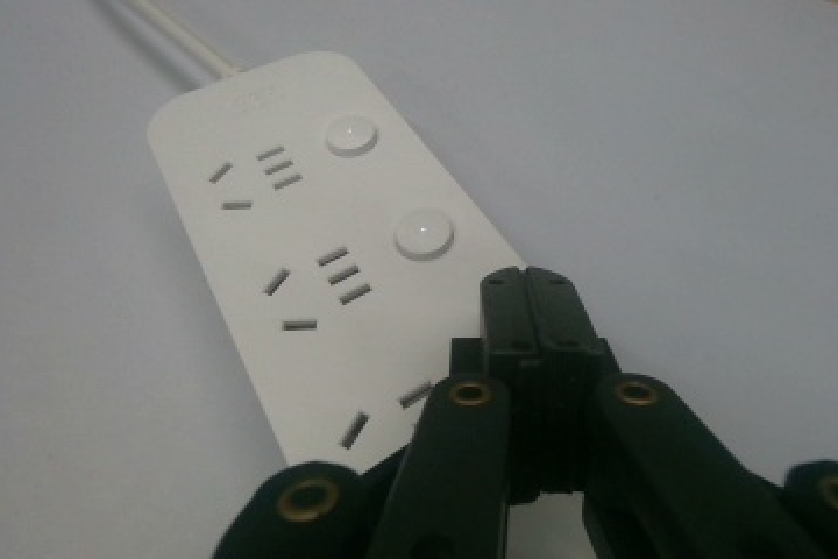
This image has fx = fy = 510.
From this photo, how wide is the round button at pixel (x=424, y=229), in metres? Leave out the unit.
0.014
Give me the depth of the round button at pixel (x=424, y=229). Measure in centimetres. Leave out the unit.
12.6
